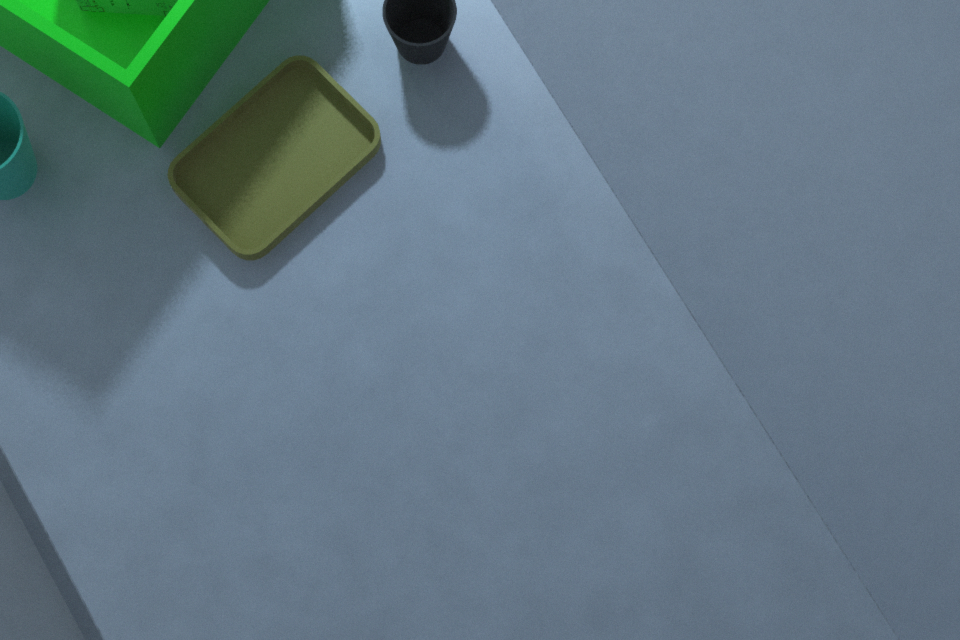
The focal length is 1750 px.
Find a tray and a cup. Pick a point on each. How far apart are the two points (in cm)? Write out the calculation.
Tray: at (274, 157), depth ≈ 175.7 cm
Cup: at (420, 27), depth ≈ 179.1 cm
Offset in the image plane ≈ 20.0 cm
Depth offset = 179.1 − 175.7 = 3.4 cm
Distance = √(offset in the image plane² + depth offset²) = √(20.0² + 3.4²) = 20.3 cm
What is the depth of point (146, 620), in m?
1.65
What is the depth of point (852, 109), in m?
2.78
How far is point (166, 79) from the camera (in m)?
1.67
